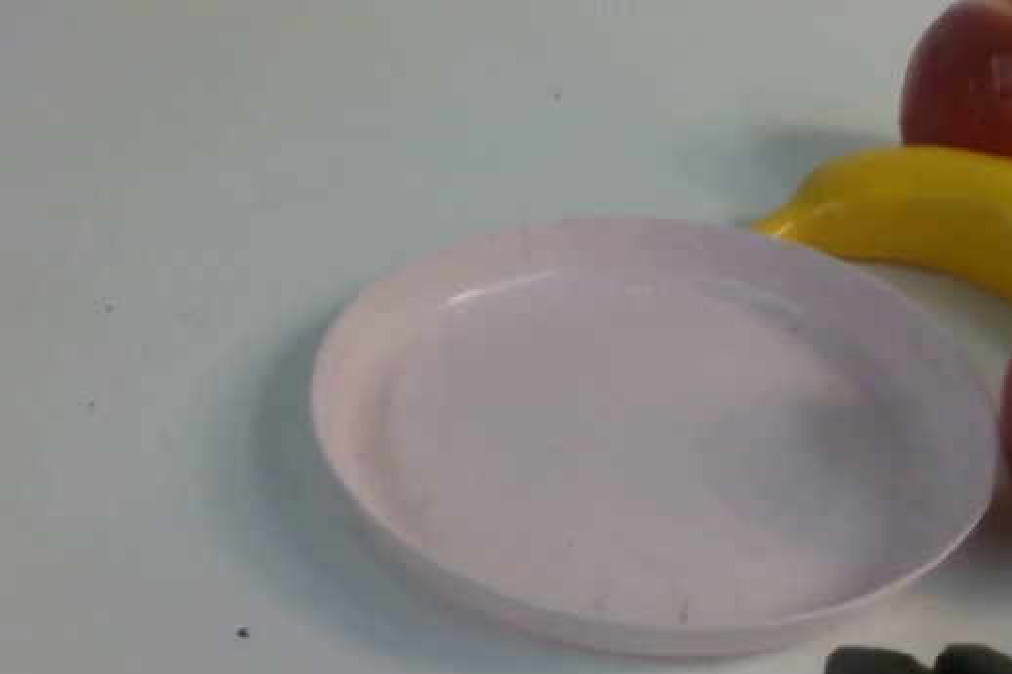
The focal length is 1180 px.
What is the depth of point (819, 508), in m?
0.314
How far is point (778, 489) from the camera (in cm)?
31.9
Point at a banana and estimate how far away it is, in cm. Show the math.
Location: (948, 206)
Endpoints: (915, 266), (948, 150)
Size in pixels = sqrt((948 - 915)^2 + (266 - 150)^2) = 121 px
Actual size ≈ 3.8 cm
Depth = focal length * actual size / size in pixels = 1180 * 3.8 / 121 = 37.1 cm
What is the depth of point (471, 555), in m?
0.297
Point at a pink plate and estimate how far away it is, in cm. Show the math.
Location: (655, 432)
Endpoints: (309, 400), (996, 473)
Size in pixels = sqrt((996 - 309)^2 + (473 - 400)^2) = 691 px
Actual size ≈ 18.0 cm
Depth = focal length * actual size / size in pixels = 1180 * 18.0 / 691 = 30.7 cm
